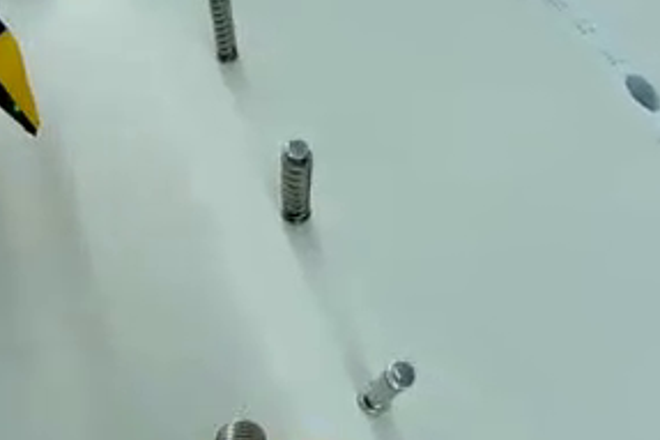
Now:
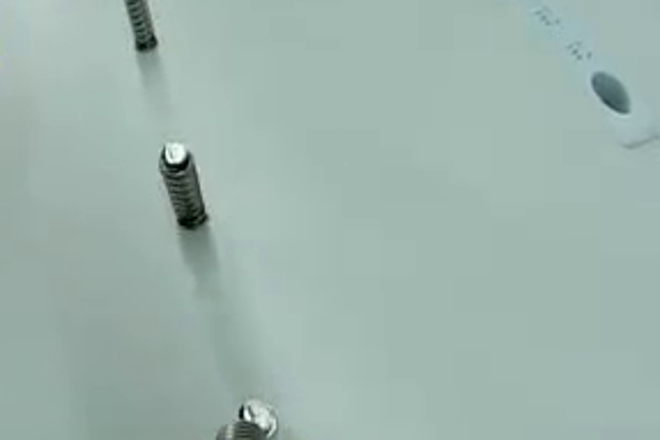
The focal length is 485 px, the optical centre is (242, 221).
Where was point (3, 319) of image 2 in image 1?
[99, 317]
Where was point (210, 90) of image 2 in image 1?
[289, 99]
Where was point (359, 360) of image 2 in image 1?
[450, 341]
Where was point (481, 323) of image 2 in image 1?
[551, 305]
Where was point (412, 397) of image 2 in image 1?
[498, 373]
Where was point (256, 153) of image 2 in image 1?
[339, 156]
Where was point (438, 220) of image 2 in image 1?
[506, 213]
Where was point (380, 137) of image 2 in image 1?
[449, 140]
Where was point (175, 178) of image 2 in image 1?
[283, 174]
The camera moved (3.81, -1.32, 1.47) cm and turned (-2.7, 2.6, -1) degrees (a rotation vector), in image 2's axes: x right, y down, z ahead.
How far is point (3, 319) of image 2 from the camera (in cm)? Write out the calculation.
Match in image 1: (99, 317)
Lens distortion: too large to triangulate
Estimated depth ≈ 22.9 cm
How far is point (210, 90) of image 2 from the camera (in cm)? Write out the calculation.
Match in image 1: (289, 99)
Lens distortion: small
With the camera's turn undone = (289, 99) rotated by (2.7, -2.6, 1) degrees = (270, 76)
Disparity in x = 270 - 210 = 60 px
Pixels from centre = 270 - 242 = 28 px
Depth = (focal length * move right - pixels from centre * move ahead) / disparity = (485 * 3.81 - 28 * 1.47) / 60 = (1847.85 - 41.16) / 60 = 1806.69 / 60 = 30.1 cm
